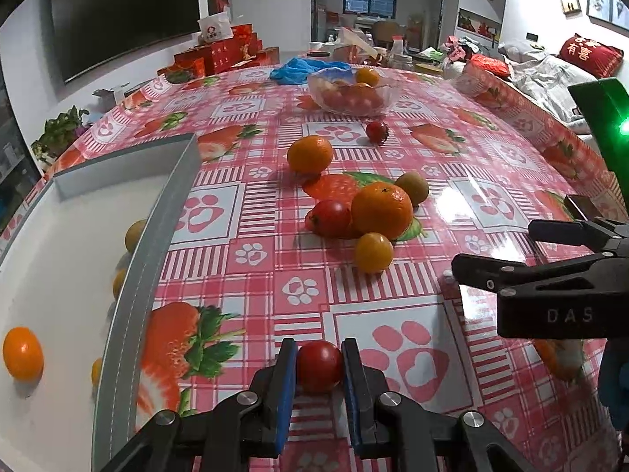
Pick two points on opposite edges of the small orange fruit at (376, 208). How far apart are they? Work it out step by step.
Real size ≈ 3.8 cm
Opposite edges: (352, 202), (412, 217)
Size in the image = sqrt((412 - 352)^2 + (217 - 202)^2) = 62 px
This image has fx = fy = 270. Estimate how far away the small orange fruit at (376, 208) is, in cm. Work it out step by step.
Depth = focal length * real size / size in the image = 270 * 3.8 / 62 = 16.5 cm
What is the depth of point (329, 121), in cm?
29.0
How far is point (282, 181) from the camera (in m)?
0.213
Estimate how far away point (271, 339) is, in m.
0.135
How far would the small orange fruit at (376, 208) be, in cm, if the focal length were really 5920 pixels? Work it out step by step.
Depth = focal length * real size / size in the image = 5920 * 3.8 / 62 = 362.8 cm
